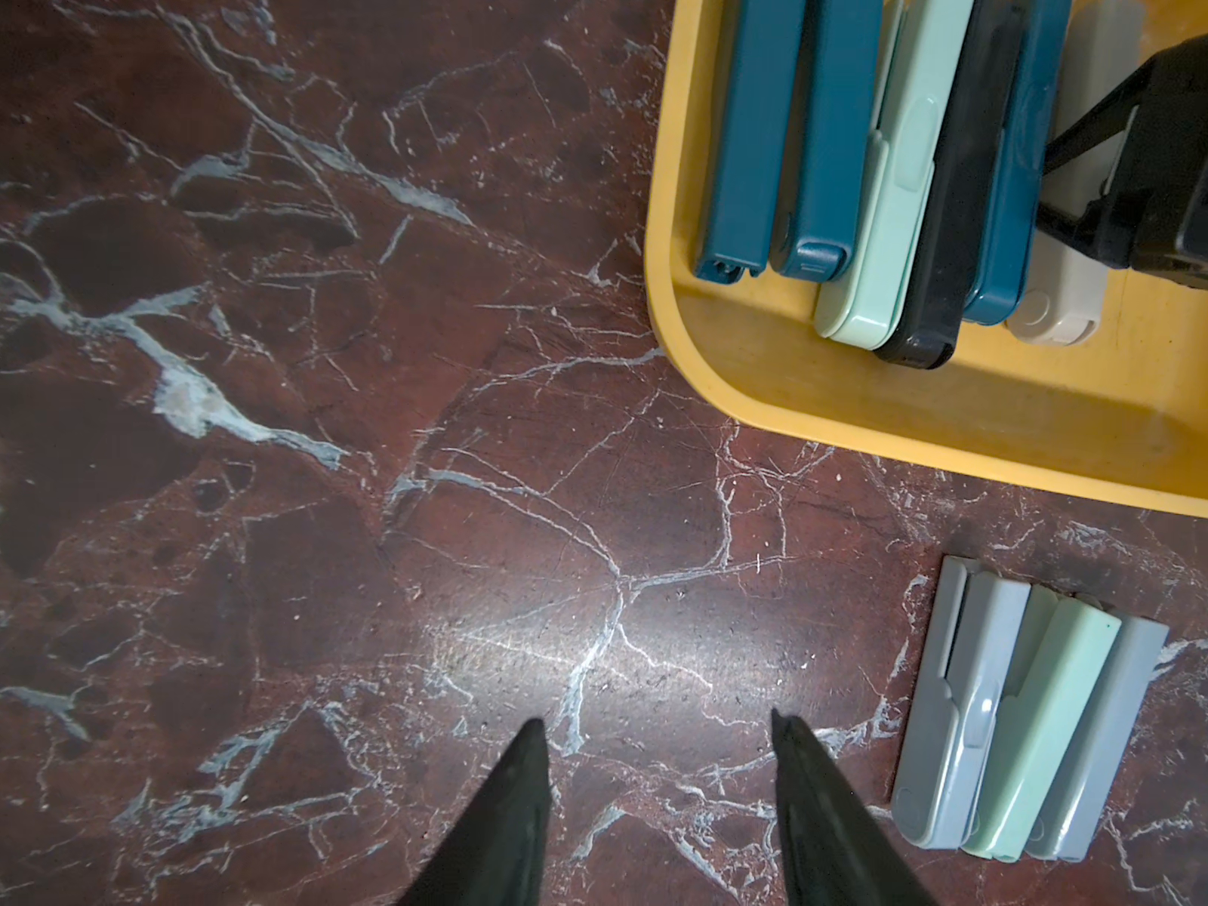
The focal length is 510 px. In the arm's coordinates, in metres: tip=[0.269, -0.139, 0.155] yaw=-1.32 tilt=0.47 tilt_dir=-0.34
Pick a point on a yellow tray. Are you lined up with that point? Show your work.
Yellow tray: at (1194, 413)
Going straight down, the gripper lands at: (576, 543)
Offset right in the picture ~ 0.352 m
Offset up in the picture ~ 0.054 m
Picture right, in the arm's axes = (cos(yaw), sin(yaw)) = (cos(-1.32), sin(-1.32)) = (0.248, -0.969)
Picture up, in the arm's axes = (-sin(yaw), cos(yaw)) = (0.969, 0.248)
Move = offset right * picture right + offset up * picture up = 0.352 * (0.248, -0.969) + 0.054 * (0.969, 0.248) = (0.140, -0.328) m
New position = tip + move = (0.269, -0.139) + (0.140, -0.328) = (0.409, -0.467) m
Length of the move = sqrt(0.140**2 + (-0.328)**2) = 0.357 m
Lined up (within 0.02 m)? 0.357 >= 0.02, so no
